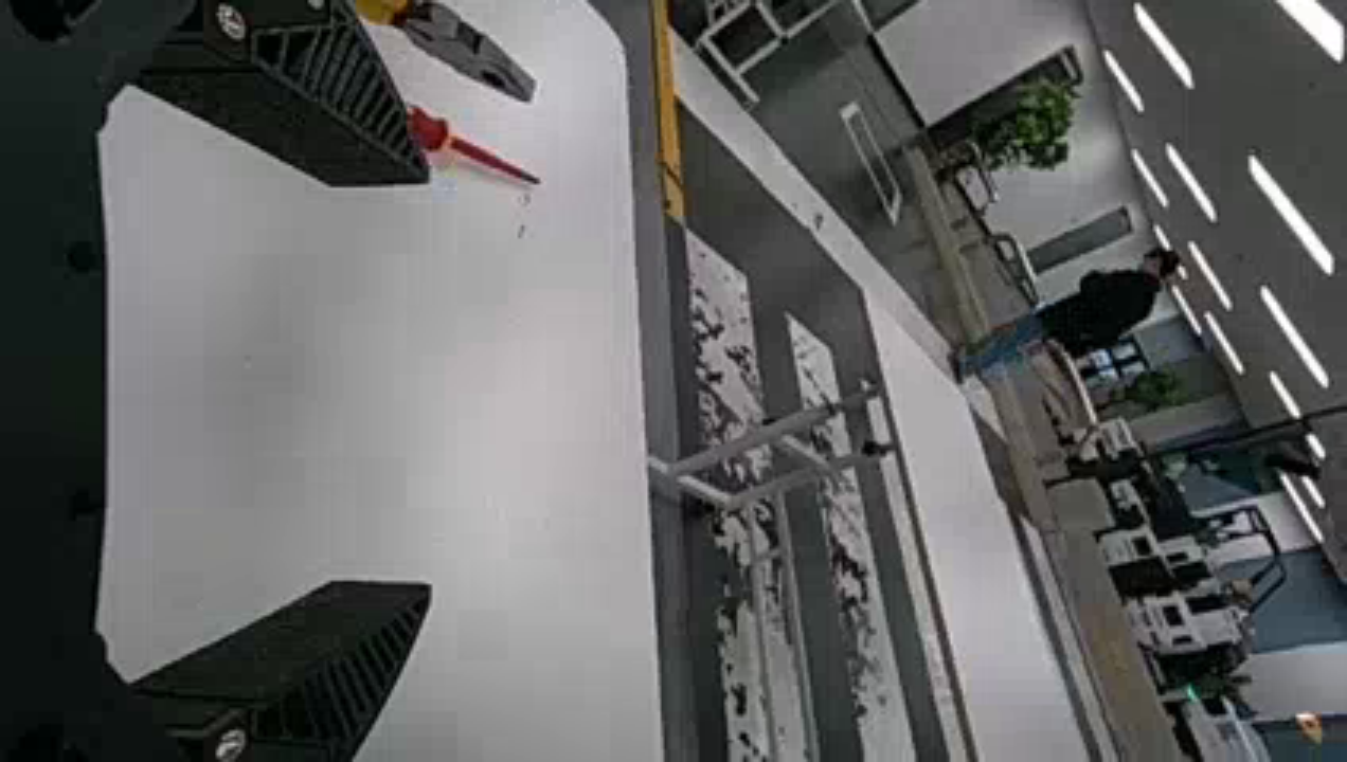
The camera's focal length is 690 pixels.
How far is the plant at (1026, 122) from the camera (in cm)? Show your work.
Real span ≈ 86.7 cm
Opposite edges: (1024, 162), (1029, 83)
Apparent span = √((1029 - 1024)² + (162 - 83)²) = 79 px
Depth = focal length × real span / apparent span = 690 × 86.7 / 79 = 757.3 cm
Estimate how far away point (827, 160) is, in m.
4.849
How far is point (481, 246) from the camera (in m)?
0.514
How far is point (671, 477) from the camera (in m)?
1.747
